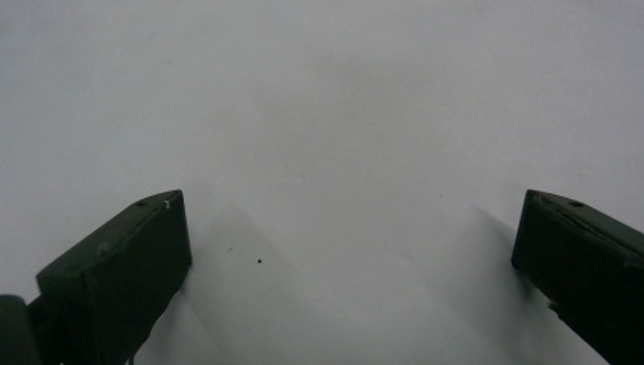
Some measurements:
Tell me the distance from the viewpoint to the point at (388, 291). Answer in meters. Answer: 0.10 meters
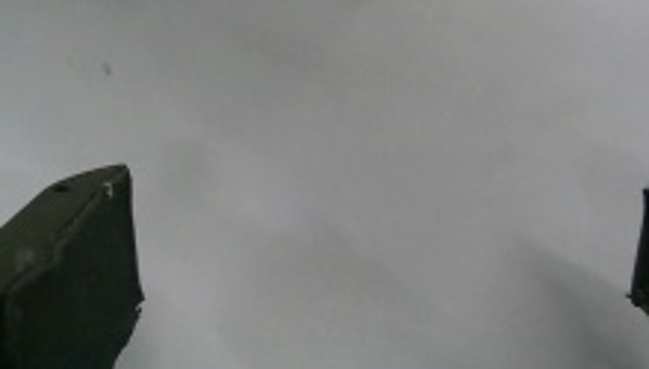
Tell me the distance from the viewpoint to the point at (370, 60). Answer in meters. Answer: 0.14 meters
